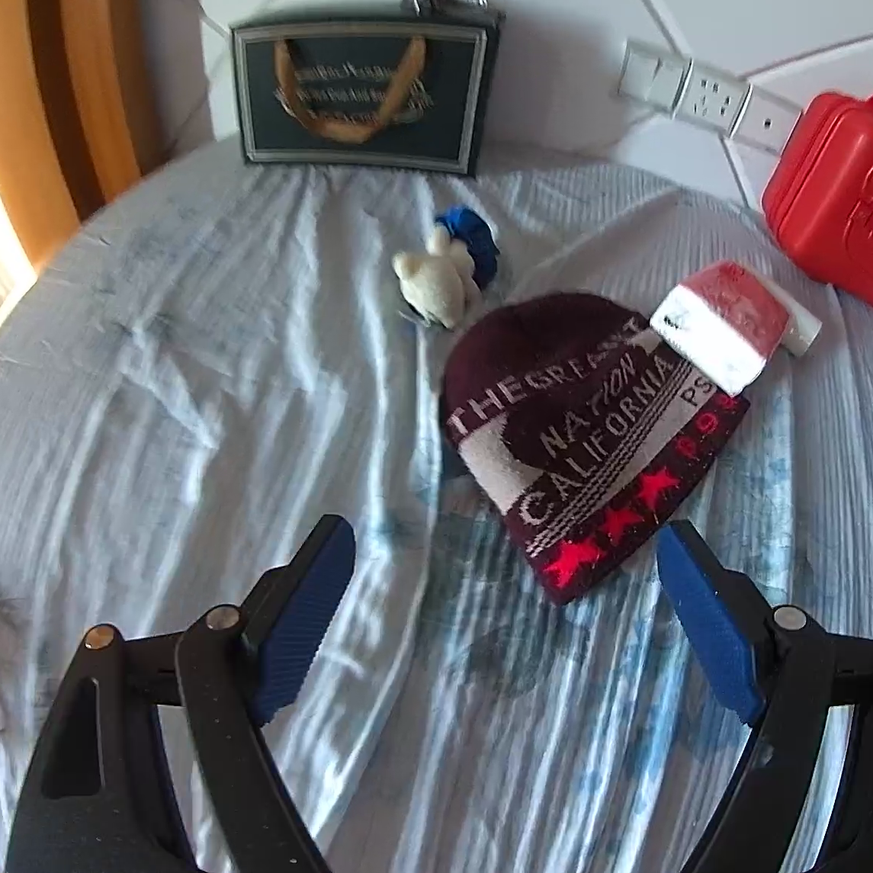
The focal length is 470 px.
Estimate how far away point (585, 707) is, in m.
0.197
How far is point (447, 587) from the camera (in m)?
0.225
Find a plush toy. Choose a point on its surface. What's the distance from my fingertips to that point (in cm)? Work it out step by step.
Where the fingertips would meet: pixel (500, 518), depth ~ 13.1 cm
Plush toy: pixel (446, 280), depth ~ 30.3 cm
Ahead = object depth - fingertip depth = 30.3 - 13.1 = 17.2 cm
Right of the fingertips ~ -3.6 cm
Down from the fingertips ~ -11.2 cm
Total distance = sqrt(ahead**2 + right**2 + down**2) = sqrt(17.2**2 + (-3.6)**2 + (-11.2)**2) = 20.8 cm
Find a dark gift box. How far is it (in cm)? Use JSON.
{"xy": [390, 84], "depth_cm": 35.7}
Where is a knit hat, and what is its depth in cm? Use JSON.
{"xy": [572, 414], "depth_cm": 27.7}
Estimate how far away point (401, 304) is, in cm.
32.3
